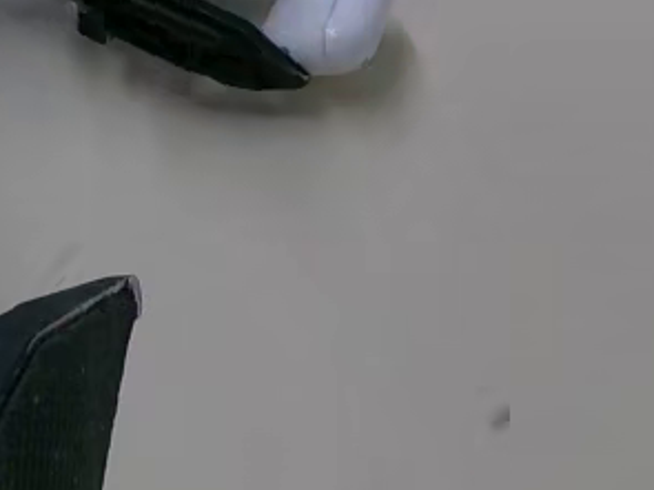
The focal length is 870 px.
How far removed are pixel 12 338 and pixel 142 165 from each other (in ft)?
0.799

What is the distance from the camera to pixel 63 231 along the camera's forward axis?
304 millimetres

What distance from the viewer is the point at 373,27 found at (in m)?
0.308

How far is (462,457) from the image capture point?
0.773 ft

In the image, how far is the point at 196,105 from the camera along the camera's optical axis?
329mm

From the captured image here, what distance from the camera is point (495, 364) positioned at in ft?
0.820

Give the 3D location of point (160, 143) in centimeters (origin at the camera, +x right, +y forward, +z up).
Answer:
(-6.1, 32.1, 3.8)

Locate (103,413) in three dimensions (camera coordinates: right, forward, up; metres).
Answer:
(-0.024, 0.093, -0.018)

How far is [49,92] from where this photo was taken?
345 millimetres

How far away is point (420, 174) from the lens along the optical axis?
295 mm

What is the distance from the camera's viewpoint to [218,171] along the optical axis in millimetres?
309

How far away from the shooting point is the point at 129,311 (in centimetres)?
10.3

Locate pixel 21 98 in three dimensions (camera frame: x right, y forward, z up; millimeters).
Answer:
(-121, 345, 58)
